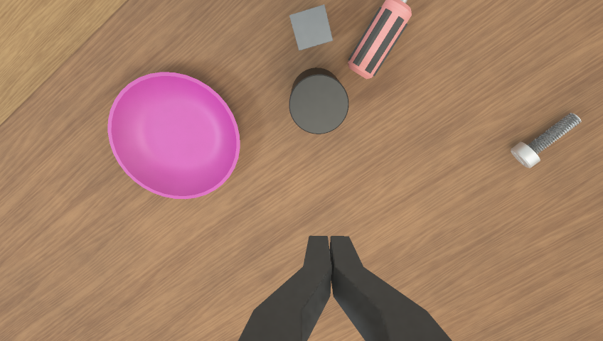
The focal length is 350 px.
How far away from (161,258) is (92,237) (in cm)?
7.2

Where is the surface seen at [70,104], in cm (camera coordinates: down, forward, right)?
(-5.8, 31.2, -20.3)

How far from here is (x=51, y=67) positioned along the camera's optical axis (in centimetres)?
97.1

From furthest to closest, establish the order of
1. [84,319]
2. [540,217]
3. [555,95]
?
[84,319] → [540,217] → [555,95]

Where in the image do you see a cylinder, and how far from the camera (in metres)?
(318, 101), 0.254 metres

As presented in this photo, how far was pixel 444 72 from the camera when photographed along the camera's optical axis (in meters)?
0.300

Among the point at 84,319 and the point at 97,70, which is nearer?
the point at 97,70

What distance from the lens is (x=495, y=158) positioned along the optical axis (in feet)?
1.073

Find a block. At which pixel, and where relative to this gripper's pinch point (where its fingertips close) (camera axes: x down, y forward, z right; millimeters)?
(311, 27), offset (-131, 147, -2)

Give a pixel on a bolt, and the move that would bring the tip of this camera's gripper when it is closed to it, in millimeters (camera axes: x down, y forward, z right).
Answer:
(543,141), offset (-51, 192, 200)

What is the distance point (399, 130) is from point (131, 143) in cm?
24.0

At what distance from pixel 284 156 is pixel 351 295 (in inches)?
9.57

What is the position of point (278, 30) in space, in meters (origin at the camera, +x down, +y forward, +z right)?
(-0.115, 0.289, -0.019)

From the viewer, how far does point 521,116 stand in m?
0.313

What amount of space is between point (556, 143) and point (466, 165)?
0.264ft

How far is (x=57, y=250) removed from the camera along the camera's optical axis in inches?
14.40

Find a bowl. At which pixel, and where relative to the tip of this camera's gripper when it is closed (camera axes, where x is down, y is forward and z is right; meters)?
(173, 135), offset (-0.057, 0.204, -0.123)

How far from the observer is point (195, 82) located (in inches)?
11.20

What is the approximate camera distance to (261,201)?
13.56 inches

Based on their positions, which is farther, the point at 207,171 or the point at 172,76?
the point at 207,171

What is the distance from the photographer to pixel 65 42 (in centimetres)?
94.8
